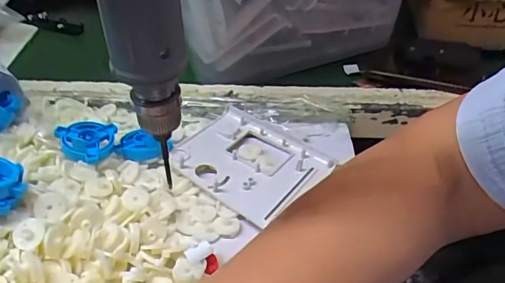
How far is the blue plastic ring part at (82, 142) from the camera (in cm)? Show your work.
Edge pixels: (54, 132), (117, 132)
True span ≈ 6.0 cm
Span in pixels = 117 - 54 = 63 px
Focal length ≈ 440 px
Distance from the camera = focal length * true span / span in pixels = 440 * 6.0 / 63 = 41.9 cm
